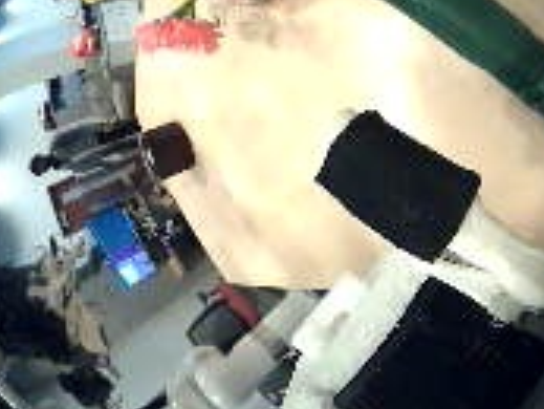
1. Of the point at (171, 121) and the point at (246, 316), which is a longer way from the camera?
point at (246, 316)
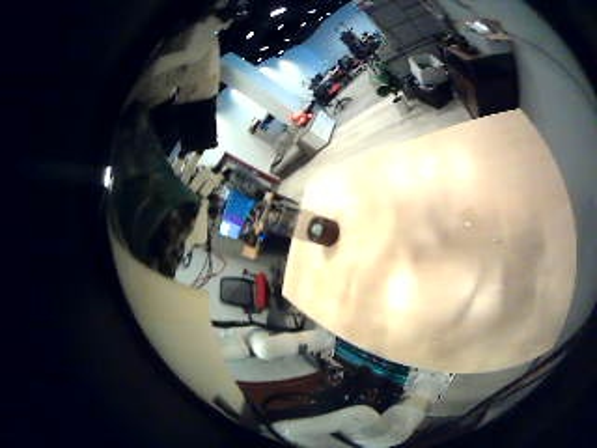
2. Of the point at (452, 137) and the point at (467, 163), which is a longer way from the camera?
point at (452, 137)
